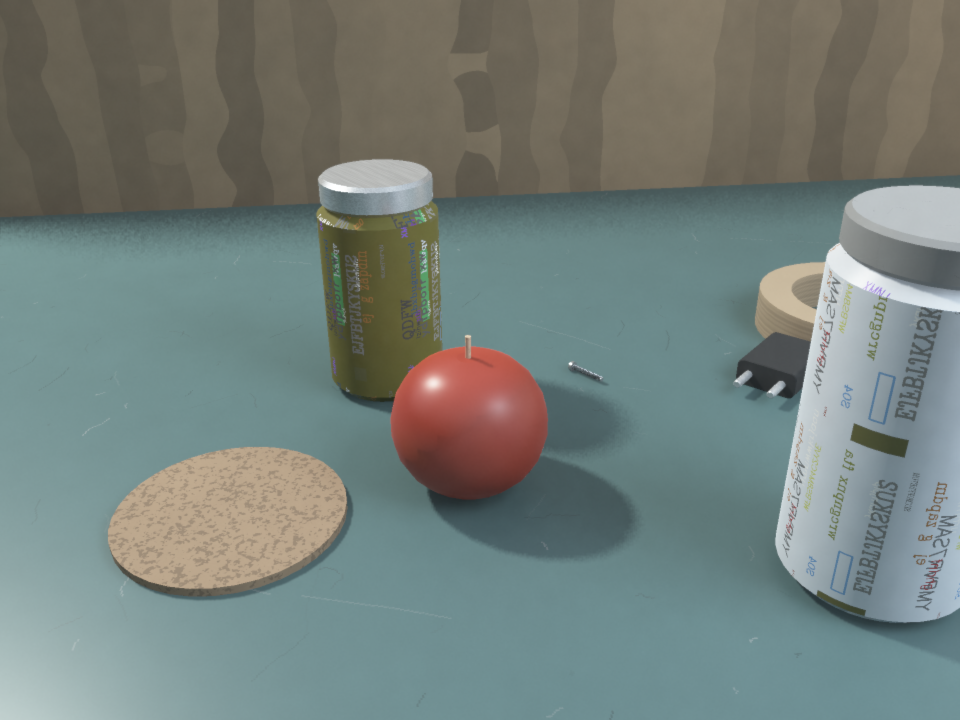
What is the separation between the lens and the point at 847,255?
299 millimetres

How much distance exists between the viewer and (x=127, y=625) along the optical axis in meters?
0.33

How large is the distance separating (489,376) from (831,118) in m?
0.61

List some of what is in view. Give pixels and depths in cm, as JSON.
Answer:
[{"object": "plug", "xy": [775, 366], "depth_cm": 48.2}]

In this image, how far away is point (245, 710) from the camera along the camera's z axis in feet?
0.98

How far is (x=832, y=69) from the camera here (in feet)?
2.65

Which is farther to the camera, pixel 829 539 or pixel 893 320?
pixel 829 539

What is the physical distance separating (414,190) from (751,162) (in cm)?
51.0

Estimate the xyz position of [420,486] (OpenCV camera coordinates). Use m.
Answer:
(-0.028, 0.059, 0.412)

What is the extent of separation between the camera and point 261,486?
0.41 m

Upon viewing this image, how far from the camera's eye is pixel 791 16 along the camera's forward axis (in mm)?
783

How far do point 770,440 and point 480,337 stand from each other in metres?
0.19

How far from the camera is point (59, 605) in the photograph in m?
0.34

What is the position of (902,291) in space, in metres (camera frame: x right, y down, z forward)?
(0.132, -0.021, 0.277)

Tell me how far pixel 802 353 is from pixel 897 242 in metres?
0.23

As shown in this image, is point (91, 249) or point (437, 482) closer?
point (437, 482)

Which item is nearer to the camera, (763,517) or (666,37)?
(763,517)

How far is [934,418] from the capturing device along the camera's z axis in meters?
0.28
